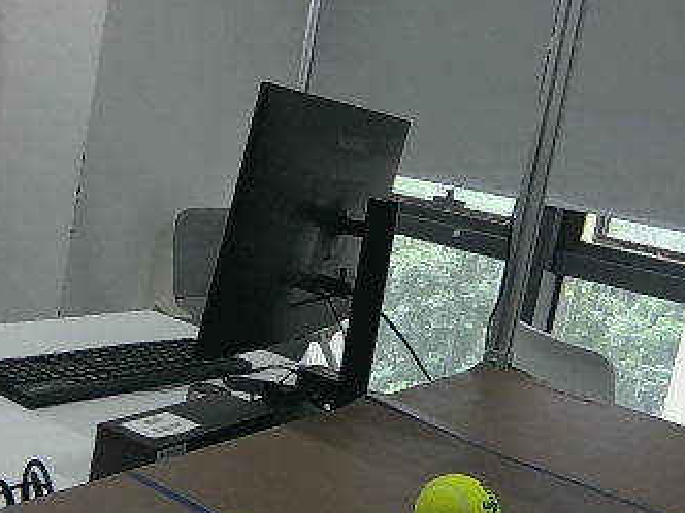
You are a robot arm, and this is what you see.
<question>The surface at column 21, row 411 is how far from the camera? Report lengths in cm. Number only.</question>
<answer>114.2</answer>
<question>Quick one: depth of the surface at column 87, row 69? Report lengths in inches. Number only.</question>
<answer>91.1</answer>
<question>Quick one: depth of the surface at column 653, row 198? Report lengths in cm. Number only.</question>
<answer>258.2</answer>
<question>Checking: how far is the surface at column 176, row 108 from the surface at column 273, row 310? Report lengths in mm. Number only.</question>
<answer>1523</answer>
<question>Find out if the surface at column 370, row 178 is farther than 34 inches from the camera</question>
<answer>yes</answer>
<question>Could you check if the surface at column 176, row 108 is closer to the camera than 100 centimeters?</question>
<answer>no</answer>
